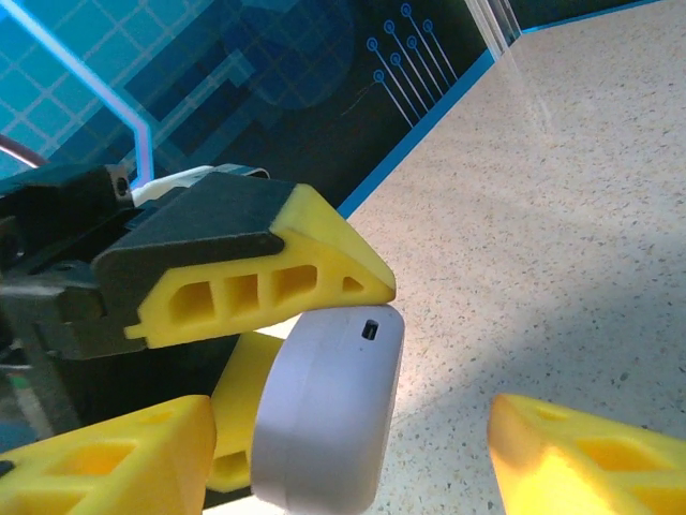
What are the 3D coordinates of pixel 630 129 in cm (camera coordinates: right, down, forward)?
(24.6, -11.4, 35.7)

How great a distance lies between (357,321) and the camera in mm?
97

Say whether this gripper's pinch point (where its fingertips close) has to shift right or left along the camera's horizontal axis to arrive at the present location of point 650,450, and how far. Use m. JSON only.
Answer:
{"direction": "right", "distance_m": 0.048}

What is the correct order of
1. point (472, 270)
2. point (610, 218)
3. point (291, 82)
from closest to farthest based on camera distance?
point (610, 218), point (472, 270), point (291, 82)

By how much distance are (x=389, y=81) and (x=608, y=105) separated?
0.318m

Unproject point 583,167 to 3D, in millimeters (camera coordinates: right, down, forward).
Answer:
(208, -82, 362)

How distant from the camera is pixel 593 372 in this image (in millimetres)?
248

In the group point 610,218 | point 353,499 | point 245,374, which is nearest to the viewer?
point 353,499

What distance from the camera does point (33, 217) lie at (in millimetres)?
98

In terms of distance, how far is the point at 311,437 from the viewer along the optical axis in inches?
3.10

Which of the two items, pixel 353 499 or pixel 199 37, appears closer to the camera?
pixel 353 499

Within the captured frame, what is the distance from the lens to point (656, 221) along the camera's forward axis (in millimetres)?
286

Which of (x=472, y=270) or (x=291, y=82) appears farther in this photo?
(x=291, y=82)

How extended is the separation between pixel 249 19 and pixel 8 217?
519mm

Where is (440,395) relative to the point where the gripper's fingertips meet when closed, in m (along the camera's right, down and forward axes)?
(0.068, 0.062, 0.211)

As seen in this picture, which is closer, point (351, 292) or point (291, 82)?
point (351, 292)

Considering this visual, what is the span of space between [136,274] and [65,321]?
0.72 inches

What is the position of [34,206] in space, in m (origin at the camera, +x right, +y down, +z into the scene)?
(-0.074, -0.013, 0.099)

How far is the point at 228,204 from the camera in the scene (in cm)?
10.5

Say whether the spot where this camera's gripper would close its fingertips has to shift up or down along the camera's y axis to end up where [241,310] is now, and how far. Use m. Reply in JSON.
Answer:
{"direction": "up", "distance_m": 0.023}

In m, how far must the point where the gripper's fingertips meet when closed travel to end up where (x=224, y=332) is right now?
0.035

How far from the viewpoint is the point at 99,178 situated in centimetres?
11.7

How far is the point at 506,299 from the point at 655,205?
0.399ft

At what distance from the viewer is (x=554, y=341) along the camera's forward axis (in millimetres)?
276

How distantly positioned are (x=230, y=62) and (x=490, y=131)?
1.085 ft

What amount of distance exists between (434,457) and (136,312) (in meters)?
0.243

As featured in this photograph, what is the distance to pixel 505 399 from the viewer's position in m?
0.087
